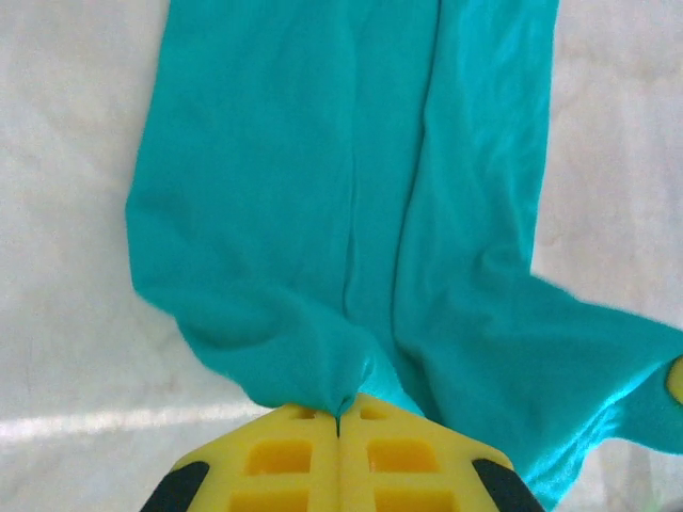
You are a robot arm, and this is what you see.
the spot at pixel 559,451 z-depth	6 inches.
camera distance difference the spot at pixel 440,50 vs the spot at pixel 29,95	3 inches.
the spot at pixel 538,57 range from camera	10 inches.
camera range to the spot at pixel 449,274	9 inches.
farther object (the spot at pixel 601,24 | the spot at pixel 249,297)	The spot at pixel 601,24.
